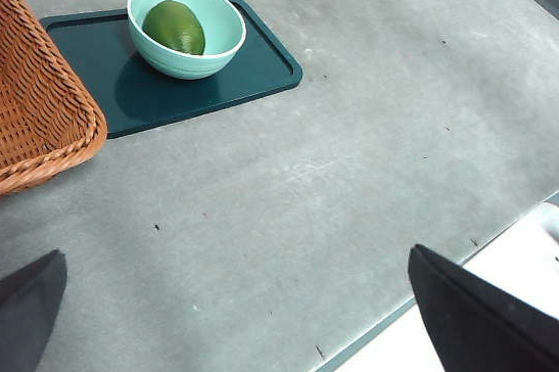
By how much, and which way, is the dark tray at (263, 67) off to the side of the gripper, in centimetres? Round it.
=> It comes to 3 cm to the right.
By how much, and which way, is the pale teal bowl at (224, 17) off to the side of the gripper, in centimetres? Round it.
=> It comes to 2 cm to the left.
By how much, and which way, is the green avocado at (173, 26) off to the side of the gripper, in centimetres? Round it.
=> It comes to 7 cm to the left.
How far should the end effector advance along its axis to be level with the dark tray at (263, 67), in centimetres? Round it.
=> It's 43 cm.
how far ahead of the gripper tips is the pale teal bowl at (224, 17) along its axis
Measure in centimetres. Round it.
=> Roughly 41 cm ahead of the tips.
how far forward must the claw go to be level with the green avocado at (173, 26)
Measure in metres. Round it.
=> 0.37 m in the pointing direction.
